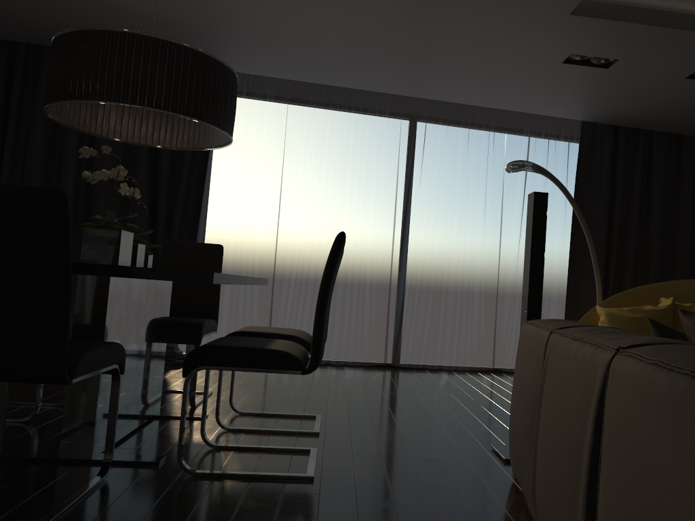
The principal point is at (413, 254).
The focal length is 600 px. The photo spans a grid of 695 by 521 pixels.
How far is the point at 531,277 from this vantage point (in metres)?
2.86

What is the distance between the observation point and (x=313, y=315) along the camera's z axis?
5562 mm

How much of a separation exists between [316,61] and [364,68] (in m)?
0.38

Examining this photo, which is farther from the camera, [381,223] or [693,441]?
[381,223]

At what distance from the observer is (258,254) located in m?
5.51

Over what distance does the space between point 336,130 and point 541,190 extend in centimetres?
216

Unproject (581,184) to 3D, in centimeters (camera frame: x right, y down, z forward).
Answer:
(166, -69, 588)

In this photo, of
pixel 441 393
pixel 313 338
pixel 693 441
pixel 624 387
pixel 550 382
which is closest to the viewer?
pixel 693 441

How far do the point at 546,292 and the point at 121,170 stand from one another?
4390mm

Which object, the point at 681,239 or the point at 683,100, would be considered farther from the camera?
the point at 681,239

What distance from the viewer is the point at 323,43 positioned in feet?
14.2

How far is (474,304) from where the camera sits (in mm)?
5947

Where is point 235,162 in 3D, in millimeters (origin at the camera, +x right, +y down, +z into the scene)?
(-1619, -842, 5453)

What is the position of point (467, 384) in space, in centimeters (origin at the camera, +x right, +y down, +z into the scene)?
(46, 109, 501)

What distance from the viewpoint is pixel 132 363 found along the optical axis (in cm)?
266

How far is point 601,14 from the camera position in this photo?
12.1 ft

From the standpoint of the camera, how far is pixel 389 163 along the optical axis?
5.83 metres

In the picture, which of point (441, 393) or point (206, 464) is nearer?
point (206, 464)

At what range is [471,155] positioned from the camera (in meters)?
6.04

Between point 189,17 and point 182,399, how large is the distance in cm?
292

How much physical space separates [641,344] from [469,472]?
5.05 ft

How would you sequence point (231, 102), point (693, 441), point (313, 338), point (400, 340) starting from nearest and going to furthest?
point (693, 441) < point (313, 338) < point (231, 102) < point (400, 340)

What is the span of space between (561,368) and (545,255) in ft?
15.2
